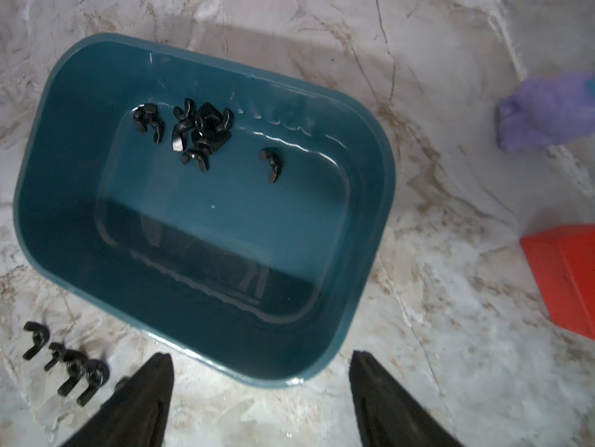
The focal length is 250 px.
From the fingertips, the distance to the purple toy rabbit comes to 192 mm.
